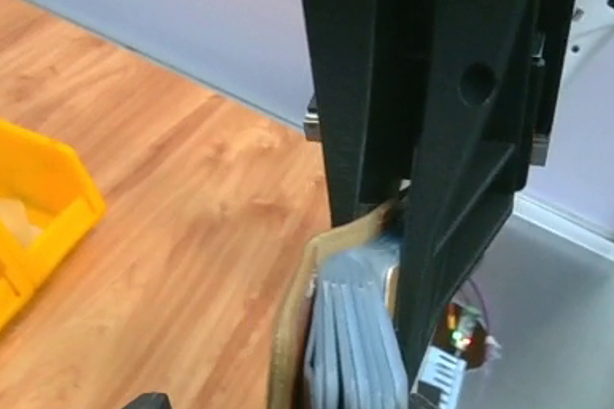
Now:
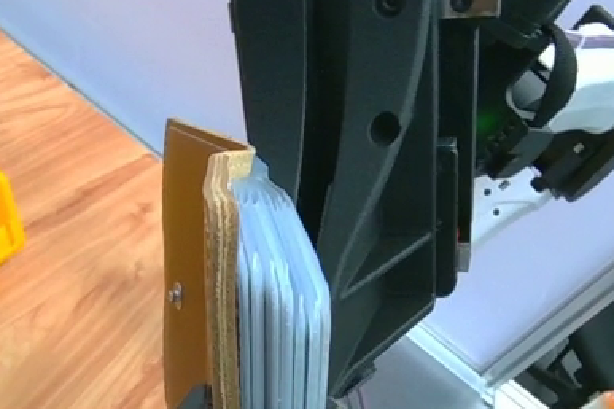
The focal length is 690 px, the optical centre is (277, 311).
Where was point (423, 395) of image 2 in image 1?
[552, 276]
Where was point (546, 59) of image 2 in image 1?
out of view
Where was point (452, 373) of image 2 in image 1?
[581, 246]
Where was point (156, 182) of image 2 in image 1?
[227, 120]
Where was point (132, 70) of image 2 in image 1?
[183, 15]
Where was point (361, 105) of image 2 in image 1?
moved
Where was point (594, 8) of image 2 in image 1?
out of view
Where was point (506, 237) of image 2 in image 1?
out of view
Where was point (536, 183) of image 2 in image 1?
out of view
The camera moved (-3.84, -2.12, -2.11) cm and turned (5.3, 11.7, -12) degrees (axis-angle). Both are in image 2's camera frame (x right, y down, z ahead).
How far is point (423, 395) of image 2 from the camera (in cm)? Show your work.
Same point in image 1: (552, 276)
Lens distortion: small
Without the rotation = (552, 276) rotated by (-5.3, -11.7, 12) degrees = (395, 380)
Parallax in x = 395 - 423 = -28 px
Pixels from centre = 395 - 277 = 118 px
Depth = (focal length * move right - pixels from centre * move ahead) / parallax = (690 * (-3.84) - 118 * (-2.11)) / (-28) = (-2649.6 - (-248.98)) / (-28) = -2400.62 / (-28) = 85.7 cm
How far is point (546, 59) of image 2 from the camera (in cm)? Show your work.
Same point in image 1: out of view, so can't triangulate
Depth ≈ 33.2 cm
